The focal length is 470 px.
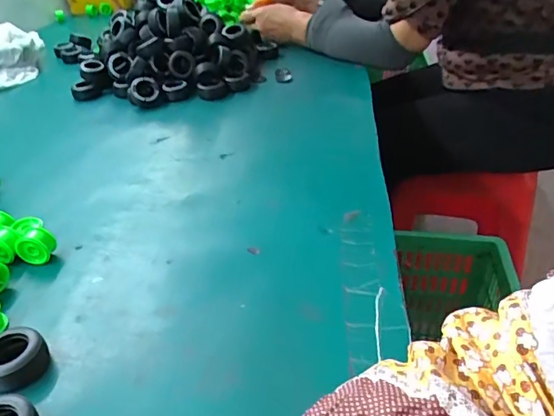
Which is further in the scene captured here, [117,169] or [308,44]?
[308,44]

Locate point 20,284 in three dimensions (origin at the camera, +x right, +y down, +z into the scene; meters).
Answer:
(-0.252, 0.075, 0.447)

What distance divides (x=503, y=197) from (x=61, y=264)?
893 mm

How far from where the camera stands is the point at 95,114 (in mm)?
844

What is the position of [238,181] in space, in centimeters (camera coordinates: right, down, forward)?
(-4.9, -3.3, 59.3)

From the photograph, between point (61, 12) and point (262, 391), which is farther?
point (61, 12)

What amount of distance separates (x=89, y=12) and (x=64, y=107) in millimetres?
827

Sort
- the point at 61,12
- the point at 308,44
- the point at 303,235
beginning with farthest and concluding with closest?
1. the point at 61,12
2. the point at 308,44
3. the point at 303,235

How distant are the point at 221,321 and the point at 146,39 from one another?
0.687 meters

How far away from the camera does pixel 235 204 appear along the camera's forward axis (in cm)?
54.3

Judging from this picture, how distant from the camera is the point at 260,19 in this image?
3.638ft

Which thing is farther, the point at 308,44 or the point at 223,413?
the point at 308,44

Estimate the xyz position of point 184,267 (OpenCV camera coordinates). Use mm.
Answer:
(-89, 58, 445)

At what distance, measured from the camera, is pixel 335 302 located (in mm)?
401

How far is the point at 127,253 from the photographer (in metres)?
0.468

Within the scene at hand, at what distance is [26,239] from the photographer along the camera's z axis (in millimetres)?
449

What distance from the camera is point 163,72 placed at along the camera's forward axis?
86.7 cm

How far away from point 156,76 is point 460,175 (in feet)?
2.124

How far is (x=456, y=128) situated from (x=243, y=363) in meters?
0.863

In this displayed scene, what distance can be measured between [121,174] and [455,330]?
1.603ft

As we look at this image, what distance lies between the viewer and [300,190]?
0.554 metres

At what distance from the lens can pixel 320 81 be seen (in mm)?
822

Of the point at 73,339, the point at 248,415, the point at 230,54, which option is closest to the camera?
the point at 248,415
